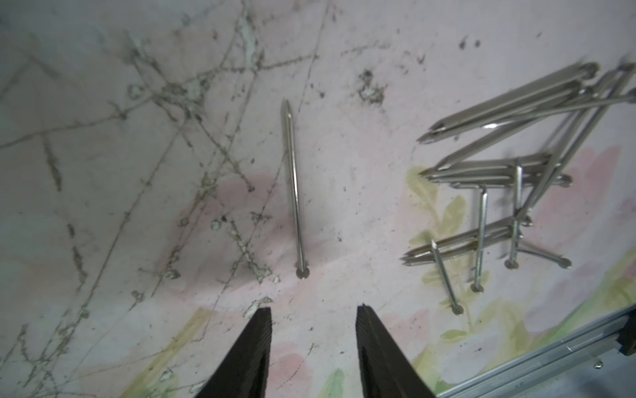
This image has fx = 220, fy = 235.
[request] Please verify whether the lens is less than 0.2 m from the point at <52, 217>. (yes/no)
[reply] yes
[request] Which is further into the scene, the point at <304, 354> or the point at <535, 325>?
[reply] the point at <535, 325>
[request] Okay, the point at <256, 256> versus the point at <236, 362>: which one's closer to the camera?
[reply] the point at <236, 362>
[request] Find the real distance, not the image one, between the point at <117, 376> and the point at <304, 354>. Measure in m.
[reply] 0.101 m
